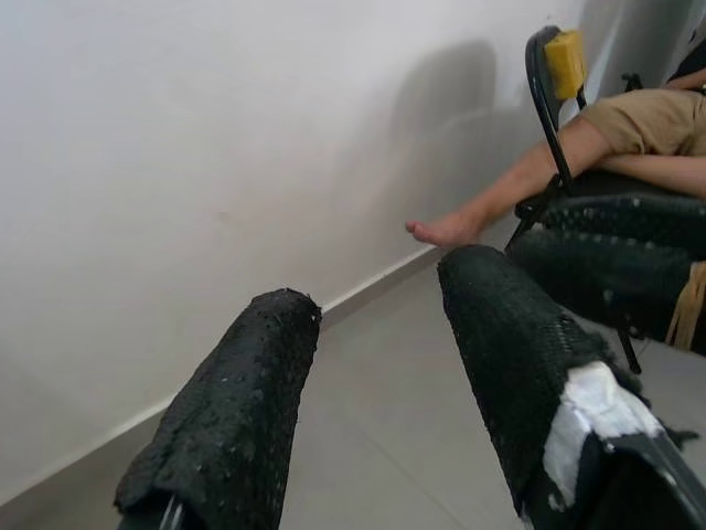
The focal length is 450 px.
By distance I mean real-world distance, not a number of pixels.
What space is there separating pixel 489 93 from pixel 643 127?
37.6 cm

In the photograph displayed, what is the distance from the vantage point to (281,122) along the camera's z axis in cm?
80.4

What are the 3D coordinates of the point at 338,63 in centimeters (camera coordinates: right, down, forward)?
(-3.3, -37.0, 82.5)

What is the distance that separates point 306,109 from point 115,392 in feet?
2.071

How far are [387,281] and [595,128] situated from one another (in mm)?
619

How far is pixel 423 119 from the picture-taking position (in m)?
1.046

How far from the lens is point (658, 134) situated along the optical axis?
101.0 cm

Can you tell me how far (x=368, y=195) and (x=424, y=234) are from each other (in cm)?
21.0

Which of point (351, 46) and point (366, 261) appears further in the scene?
point (366, 261)

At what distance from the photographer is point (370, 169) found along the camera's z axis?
39.48 inches

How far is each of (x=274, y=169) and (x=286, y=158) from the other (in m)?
0.031

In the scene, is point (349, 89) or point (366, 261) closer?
point (349, 89)

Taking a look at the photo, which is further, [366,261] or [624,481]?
[366,261]

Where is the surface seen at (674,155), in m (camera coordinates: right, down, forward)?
(0.762, -0.261, 1.067)

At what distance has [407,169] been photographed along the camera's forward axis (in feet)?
3.588

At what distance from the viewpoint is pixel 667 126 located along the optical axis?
1.024m

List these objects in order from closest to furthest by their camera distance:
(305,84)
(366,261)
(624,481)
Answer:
(624,481), (305,84), (366,261)

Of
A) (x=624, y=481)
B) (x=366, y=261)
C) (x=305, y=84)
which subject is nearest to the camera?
(x=624, y=481)

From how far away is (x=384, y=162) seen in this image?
1024mm

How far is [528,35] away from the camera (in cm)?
119.2

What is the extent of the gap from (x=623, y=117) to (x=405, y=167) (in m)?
0.485

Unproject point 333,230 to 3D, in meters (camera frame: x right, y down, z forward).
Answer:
(-0.050, -0.076, 1.010)

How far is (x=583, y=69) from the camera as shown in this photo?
94.9 centimetres
